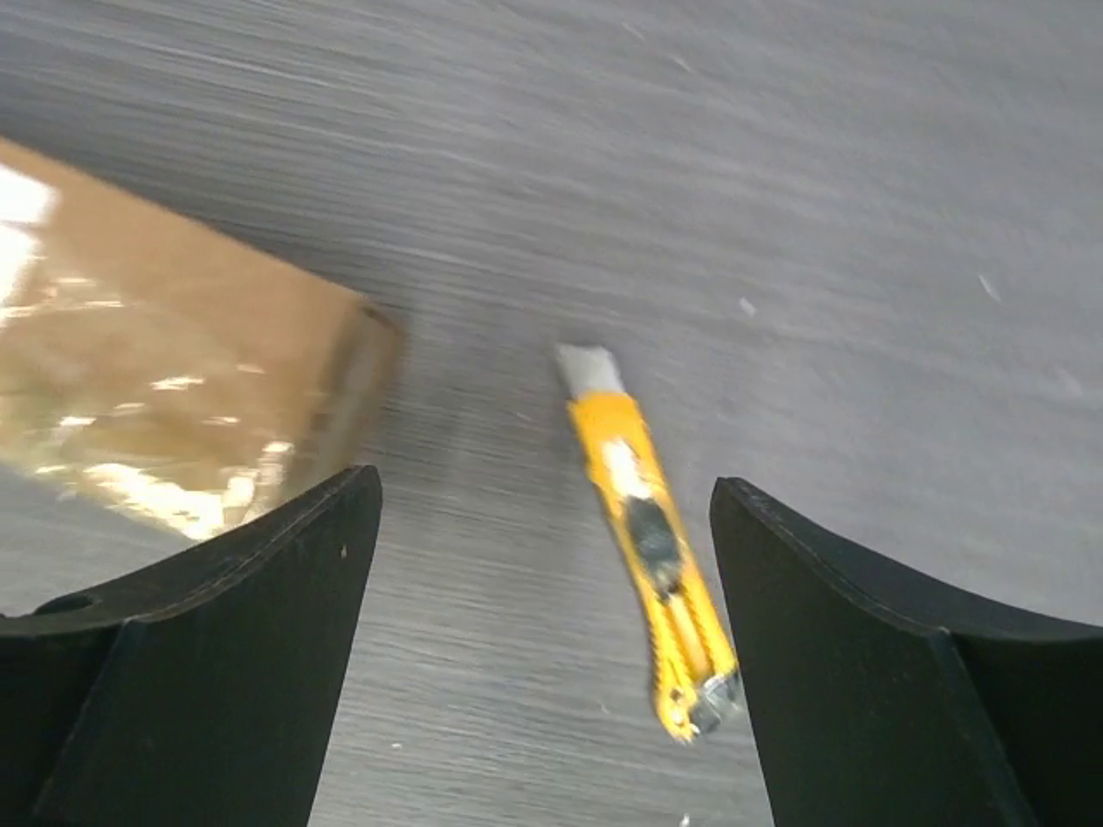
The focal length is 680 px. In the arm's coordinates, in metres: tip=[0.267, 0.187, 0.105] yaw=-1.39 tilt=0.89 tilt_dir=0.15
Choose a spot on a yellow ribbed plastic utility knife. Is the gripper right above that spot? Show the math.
Yellow ribbed plastic utility knife: at (695, 655)
Going straight down, the gripper lands at: (533, 467)
Error right in the image ≈ 0.058 m
Error up in the image ≈ -0.066 m
Image right, in the arm's axes = (cos(yaw), sin(yaw)) = (cos(-1.39), sin(-1.39)) = (0.180, -0.984)
Image up, in the arm's axes = (-sin(yaw), cos(yaw)) = (0.984, 0.180)
Move = error right * image right + error up * image up = 0.058 * (0.180, -0.984) + (-0.066) * (0.984, 0.180) = (-0.055, -0.069) m
Target = tip + move = (0.267, 0.187) + (-0.055, -0.069) = (0.212, 0.118) m
Length of the move = sqrt((-0.055)^2 + (-0.069)^2) = 0.088 m
Lined up (within 0.02 m)? 0.088 >= 0.02, so no
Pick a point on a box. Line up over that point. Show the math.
Box: at (190, 379)
Going straight down, the gripper lands at: (533, 467)
Error right in the image ≈ -0.086 m
Error up in the image ≈ 0.026 m
Image right, in the arm's axes = (cos(yaw), sin(yaw)) = (cos(-1.39), sin(-1.39)) = (0.180, -0.984)
Image up, in the arm's axes = (-sin(yaw), cos(yaw)) = (0.984, 0.180)
Move = error right * image right + error up * image up = -0.086 * (0.180, -0.984) + 0.026 * (0.984, 0.180) = (0.010, 0.089) m
Target = tip + move = (0.267, 0.187) + (0.010, 0.089) = (0.277, 0.276) m
Length of the move = sqrt(0.010^2 + 0.089^2) = 0.090 m
Already lined up (within 0.02 m)? 0.090 >= 0.02, so no
